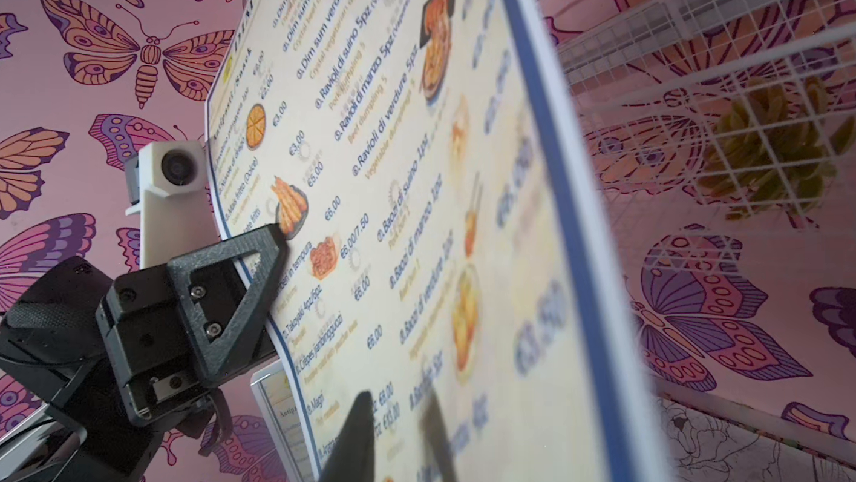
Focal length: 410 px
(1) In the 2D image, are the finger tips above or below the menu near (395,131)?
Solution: Below
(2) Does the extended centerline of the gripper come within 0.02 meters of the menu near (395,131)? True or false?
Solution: False
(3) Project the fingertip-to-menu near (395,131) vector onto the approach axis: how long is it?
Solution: 0.059 meters
